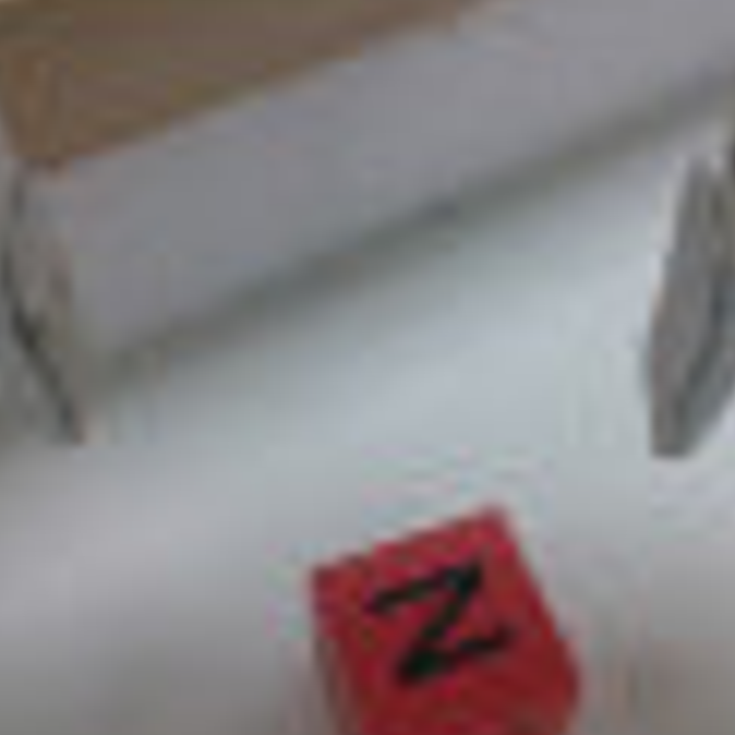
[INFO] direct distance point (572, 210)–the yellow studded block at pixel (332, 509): not in frame
[INFO] farther from viewpoint point (102, 30) vs point (259, 572): point (259, 572)
[INFO] lens-to-point (247, 222) distance: 26 centimeters
